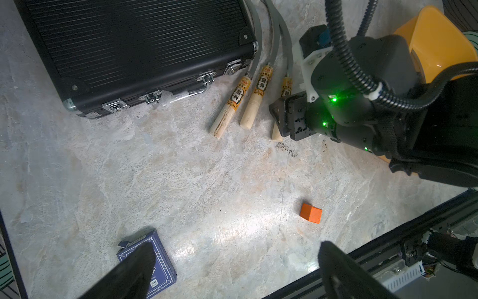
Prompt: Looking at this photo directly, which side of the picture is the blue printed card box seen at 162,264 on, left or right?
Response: left

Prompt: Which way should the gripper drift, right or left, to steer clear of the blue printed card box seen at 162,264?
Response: right

